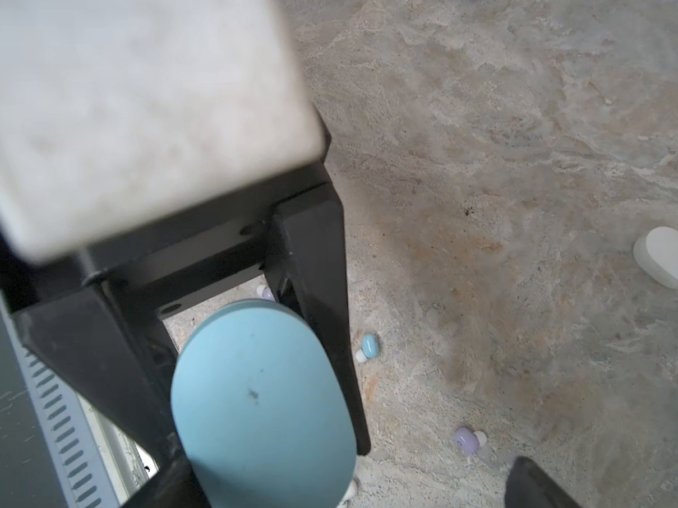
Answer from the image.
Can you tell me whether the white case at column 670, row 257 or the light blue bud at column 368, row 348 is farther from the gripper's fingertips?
The white case
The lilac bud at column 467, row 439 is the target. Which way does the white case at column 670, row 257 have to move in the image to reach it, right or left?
Left
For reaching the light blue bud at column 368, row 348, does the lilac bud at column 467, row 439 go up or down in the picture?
Up
